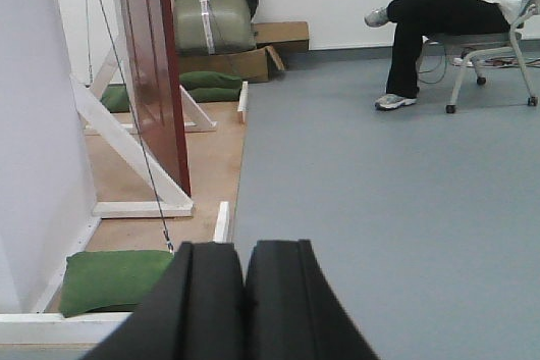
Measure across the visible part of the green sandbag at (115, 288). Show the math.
True span ≈ 16.2 cm
Edge pixels: (114, 251), (116, 310)
Span in the image = √((116 - 114)² + (310 - 251)²) = 59 px
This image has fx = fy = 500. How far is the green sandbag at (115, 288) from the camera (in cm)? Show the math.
Distance from the camera = focal length × true span / span in the image = 500 × 16.2 / 59 = 137.3 cm
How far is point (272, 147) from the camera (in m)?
2.60
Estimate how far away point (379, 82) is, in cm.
361.4
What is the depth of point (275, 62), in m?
3.76
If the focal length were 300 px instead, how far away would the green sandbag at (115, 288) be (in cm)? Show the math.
Distance from the camera = focal length × true span / span in the image = 300 × 16.2 / 59 = 82.4 cm
